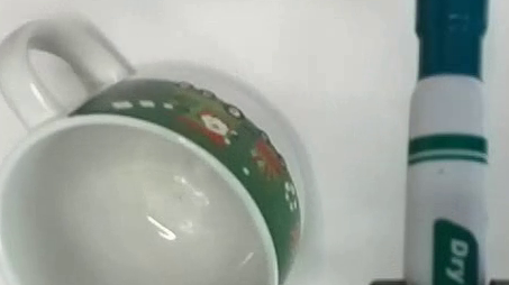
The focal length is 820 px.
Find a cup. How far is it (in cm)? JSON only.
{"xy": [147, 202], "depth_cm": 40.8}
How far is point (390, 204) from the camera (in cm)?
39.4
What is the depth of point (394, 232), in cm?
40.0
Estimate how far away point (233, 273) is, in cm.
39.8
